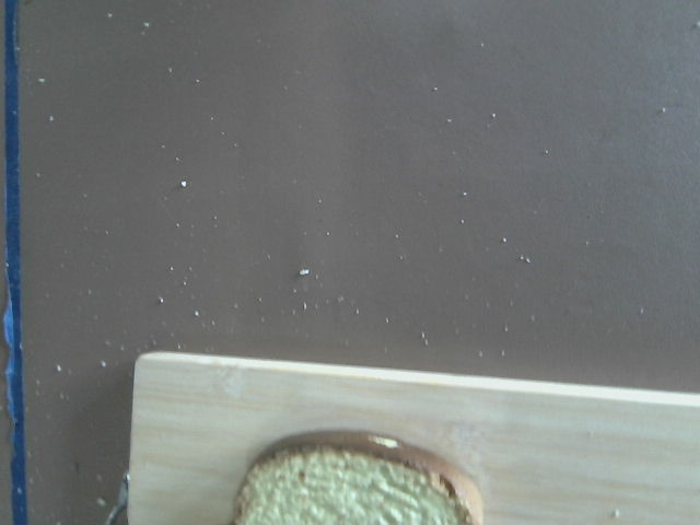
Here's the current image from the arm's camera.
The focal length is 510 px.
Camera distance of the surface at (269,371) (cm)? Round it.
24 cm
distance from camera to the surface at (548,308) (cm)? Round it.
23 cm
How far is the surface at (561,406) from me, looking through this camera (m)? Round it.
0.21 m
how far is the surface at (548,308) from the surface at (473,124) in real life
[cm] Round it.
9 cm
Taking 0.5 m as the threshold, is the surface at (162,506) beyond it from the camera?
No
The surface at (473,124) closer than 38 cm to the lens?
Yes
